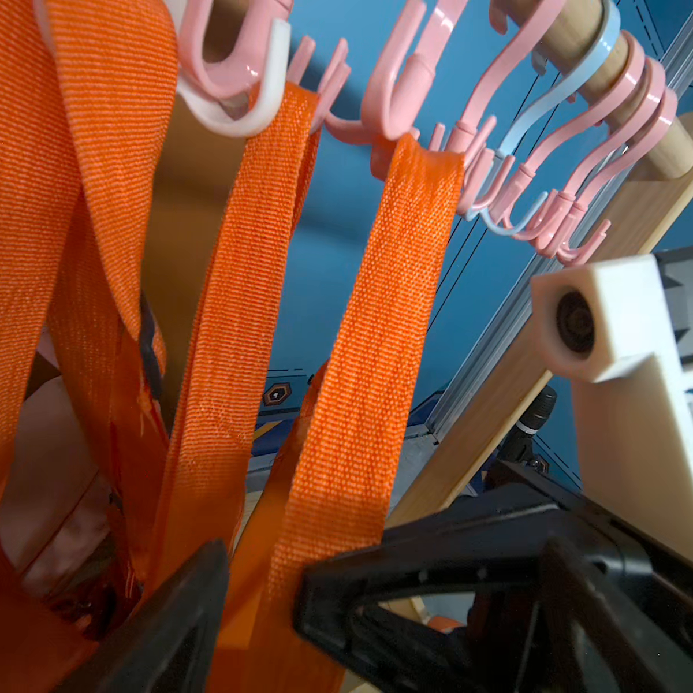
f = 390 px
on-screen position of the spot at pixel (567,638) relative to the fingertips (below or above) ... below
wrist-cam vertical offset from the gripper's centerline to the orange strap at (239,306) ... 3.6 centimetres up
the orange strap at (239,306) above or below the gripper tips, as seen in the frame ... above
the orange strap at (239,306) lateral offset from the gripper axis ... 5.3 centimetres left
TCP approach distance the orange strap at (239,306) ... 6.6 centimetres
